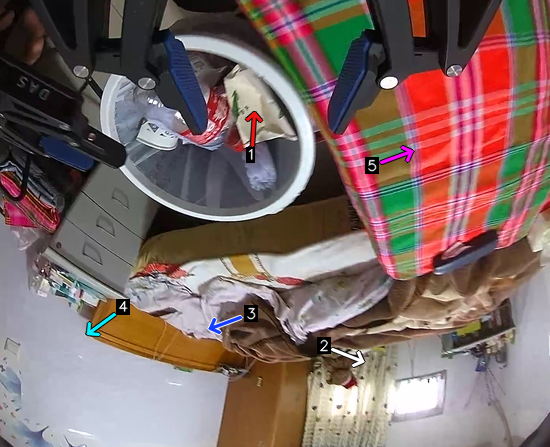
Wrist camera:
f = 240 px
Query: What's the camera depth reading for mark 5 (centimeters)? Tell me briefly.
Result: 20.5 cm, roughly.
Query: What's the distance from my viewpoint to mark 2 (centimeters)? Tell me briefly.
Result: 214.7 cm, roughly.
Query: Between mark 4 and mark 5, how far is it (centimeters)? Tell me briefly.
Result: 147.7 cm
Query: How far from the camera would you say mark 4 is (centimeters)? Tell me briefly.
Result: About 88.9 cm from the camera.
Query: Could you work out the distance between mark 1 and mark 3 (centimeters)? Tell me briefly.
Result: Roughly 113.5 cm in a straight line.
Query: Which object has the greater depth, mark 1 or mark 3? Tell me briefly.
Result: The farther one is mark 3.
